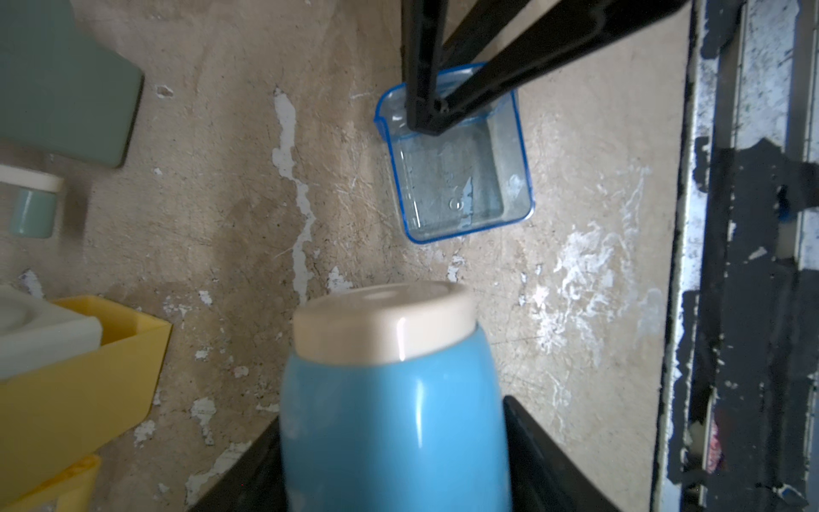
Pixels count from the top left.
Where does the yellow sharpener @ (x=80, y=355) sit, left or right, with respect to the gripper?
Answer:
left
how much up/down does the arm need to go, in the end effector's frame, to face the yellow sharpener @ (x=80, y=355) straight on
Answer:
up by 0.8 centimetres
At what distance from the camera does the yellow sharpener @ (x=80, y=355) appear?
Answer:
10.6 centimetres
